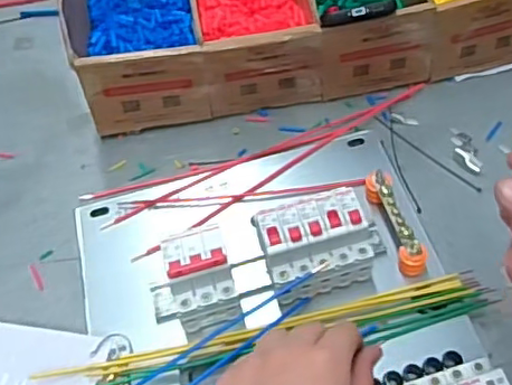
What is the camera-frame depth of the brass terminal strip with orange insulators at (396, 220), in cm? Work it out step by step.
Edge pixels: (372, 172), (420, 277)
Physical span across the line of sight: about 10.9 cm
Apparent span = sqrt((420 - 372)^2 + (277 - 172)^2) = 115 px
Focal length: about 640 px
Distance = focal length * physical span / apparent span = 640 * 10.9 / 115 = 60.7 cm
